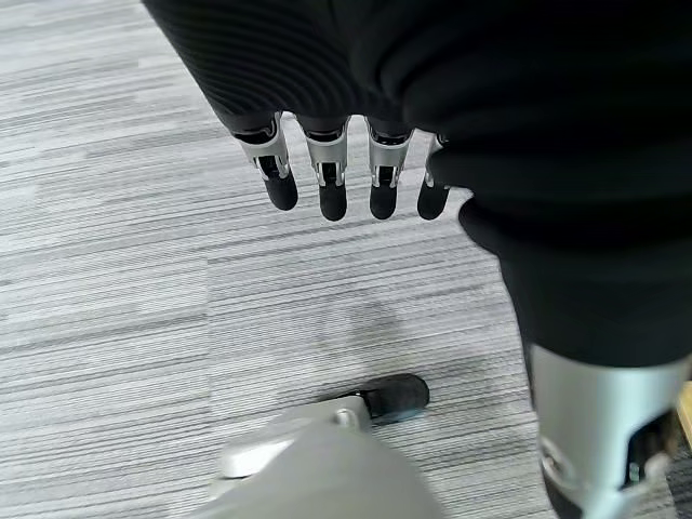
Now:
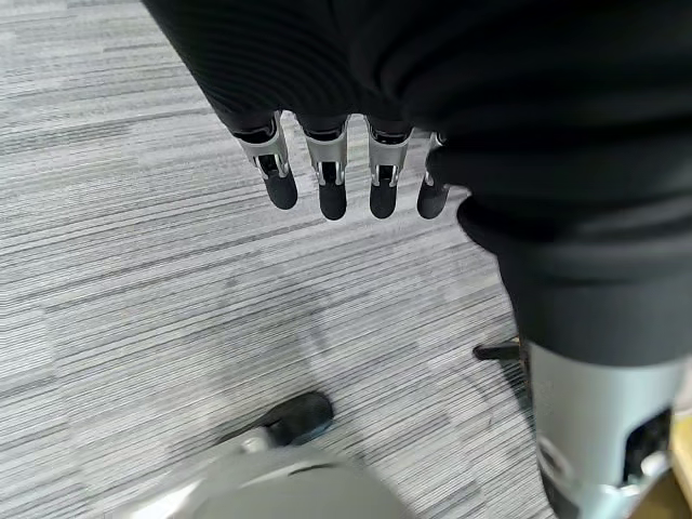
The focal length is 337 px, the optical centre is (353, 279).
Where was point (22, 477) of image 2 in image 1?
[167, 390]
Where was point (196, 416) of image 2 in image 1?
[305, 371]
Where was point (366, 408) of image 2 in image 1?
[464, 403]
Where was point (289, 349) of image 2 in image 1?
[393, 329]
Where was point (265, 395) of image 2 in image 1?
[365, 366]
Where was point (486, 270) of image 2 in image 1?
hidden
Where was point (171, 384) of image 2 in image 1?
[289, 338]
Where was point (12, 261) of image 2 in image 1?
[190, 222]
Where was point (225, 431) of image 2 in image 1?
[327, 391]
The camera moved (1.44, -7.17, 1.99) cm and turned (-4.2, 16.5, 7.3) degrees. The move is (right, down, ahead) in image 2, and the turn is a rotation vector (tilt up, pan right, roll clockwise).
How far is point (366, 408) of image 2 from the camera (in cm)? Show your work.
In image 1: (464, 403)
Lens distortion: small
Corrected for the turn = (464, 403) rotated by (4.2, -16.5, -7.3) degrees = (374, 362)
Shift in y = 362 - 408 = -46 px
Pixels from centre = 362 - 279 = 83 px
Depth = (focal length * move down - pixels from centre * move ahead) / shift = (337 * (-7.17) - 83 * 1.99) / (-46) = (-2416.29 - 165.17) / (-46) = -2581.46 / (-46) = 56.1 cm
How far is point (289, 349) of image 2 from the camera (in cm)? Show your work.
In image 1: (393, 329)
Lens distortion: small
Corrected for the turn = (393, 329) rotated by (4.2, -16.5, -7.3) degrees = (300, 305)
Shift in y = 305 - 349 = -44 px
Pixels from centre = 305 - 279 = 26 px
Depth = (focal length * move down - pixels from centre * move ahead) / shift = (337 * (-7.17) - 26 * 1.99) / (-44) = (-2416.29 - 51.74) / (-44) = -2468.03 / (-44) = 56.1 cm
